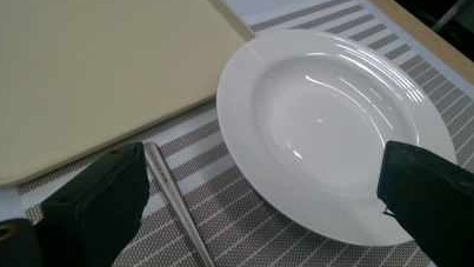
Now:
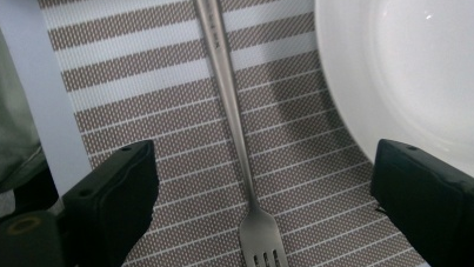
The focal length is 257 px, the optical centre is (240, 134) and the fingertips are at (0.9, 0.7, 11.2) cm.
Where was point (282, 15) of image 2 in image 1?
[208, 148]
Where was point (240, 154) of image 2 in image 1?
[205, 260]
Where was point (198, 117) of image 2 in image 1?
[162, 240]
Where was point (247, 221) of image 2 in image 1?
out of view
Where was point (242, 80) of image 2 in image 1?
[191, 200]
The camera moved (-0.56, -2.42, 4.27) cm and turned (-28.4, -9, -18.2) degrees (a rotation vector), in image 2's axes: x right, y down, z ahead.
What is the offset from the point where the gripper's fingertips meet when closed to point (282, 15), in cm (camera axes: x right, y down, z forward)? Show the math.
In image 1: (208, 148)
Lens distortion: small
Without the rotation = (208, 148) rotated by (28.4, 9, 18.2) degrees = (266, 10)
Parallax in x = 266 - 282 = -16 px
Pixels from centre = 266 - 240 = 26 px
Depth = (focal length · move right - pixels from centre · move ahead) / parallax = (257 · (-0.56) - 26 · 4.27) / (-16) = (-143.92 - 111.02) / (-16) = -254.94 / (-16) = 15.9 cm
Right of the camera = (x - centre x) · depth / focal length = (282 - 240) · 15.9 / 257 = 2.6 cm
Down from the camera = (y - centre y) · depth / focal length = (15 - 134) · 15.9 / 257 = -7.4 cm
Offset = (right, down, depth) - fingertips = (2.6, -7.4, 15.9) - (0.9, 0.7, 11.2) = (1.7, -8.1, 4.7) cm
If I closed now, would that point be between the fingertips? no
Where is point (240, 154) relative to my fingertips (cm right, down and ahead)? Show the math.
In image 1: (205, 260)
Lens distortion: small
Without the rotation = (205, 260) rotated by (28.4, 9, 18.2) degrees = (233, 116)
Parallax in y = 116 - 154 = -38 px
Pixels from centre = 116 - 134 = -18 px
Depth = (focal length · move down - pixels from centre · move ahead) / parallax = (257 · (-2.42) - (-18) · 4.27) / (-38) = (-621.94 - (-76.86)) / (-38) = -545.08 / (-38) = 14.3 cm
Right of the camera = (x - centre x) · depth / focal length = (240 - 240) · 14.3 / 257 = 0.0 cm
Down from the camera = (y - centre y) · depth / focal length = (154 - 134) · 14.3 / 257 = 1.1 cm
Offset = (right, down, depth) - fingertips = (0.0, 1.1, 14.3) - (0.9, 0.7, 11.2) = (-0.9, 0.4, 3.1) cm
If I closed now, would that point be between the fingertips? no
